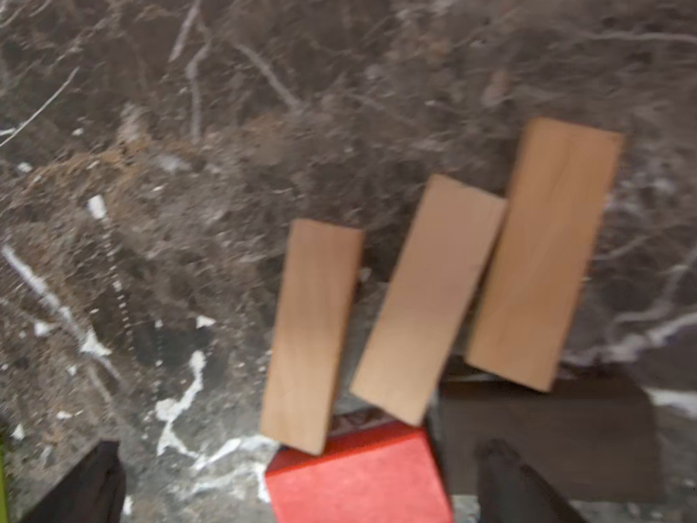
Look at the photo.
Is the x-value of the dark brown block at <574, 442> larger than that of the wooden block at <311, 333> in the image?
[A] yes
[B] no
[A]
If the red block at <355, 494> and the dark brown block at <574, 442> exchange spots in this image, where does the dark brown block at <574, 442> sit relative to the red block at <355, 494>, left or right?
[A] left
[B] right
[A]
